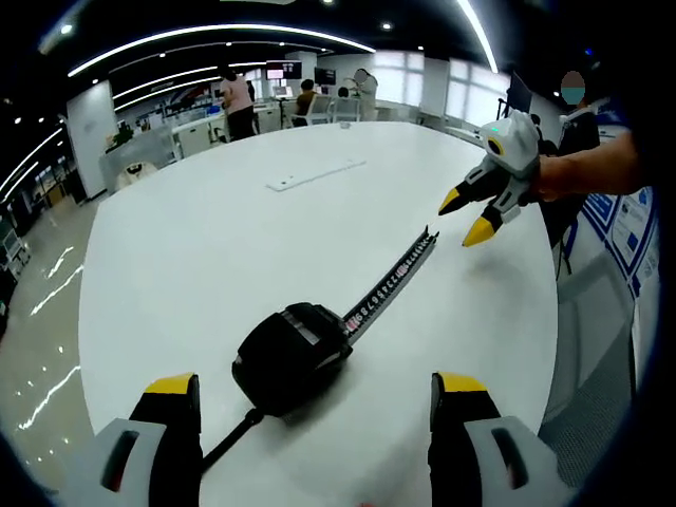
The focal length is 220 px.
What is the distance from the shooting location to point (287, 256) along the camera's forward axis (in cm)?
28.3

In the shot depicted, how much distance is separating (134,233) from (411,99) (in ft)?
19.82

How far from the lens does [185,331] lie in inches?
7.96

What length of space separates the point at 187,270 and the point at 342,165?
1.401 feet

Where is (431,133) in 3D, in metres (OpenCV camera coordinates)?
(0.606, -0.769, 1.012)

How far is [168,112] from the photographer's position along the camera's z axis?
3006mm

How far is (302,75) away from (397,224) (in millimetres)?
4766

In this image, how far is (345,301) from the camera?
0.776 feet

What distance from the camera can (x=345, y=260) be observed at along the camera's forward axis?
27.9 cm

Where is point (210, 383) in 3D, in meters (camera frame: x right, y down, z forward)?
(-0.106, 0.107, 0.167)

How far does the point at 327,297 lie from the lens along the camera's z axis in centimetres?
23.9

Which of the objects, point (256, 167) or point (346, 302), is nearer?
point (346, 302)

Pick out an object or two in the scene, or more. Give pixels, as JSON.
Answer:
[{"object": "case", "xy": [289, 357]}]

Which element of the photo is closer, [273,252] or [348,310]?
[348,310]

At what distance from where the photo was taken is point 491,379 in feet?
0.54

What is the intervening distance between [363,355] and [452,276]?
0.17 metres

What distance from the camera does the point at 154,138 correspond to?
5.431 ft

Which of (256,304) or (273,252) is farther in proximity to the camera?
(273,252)
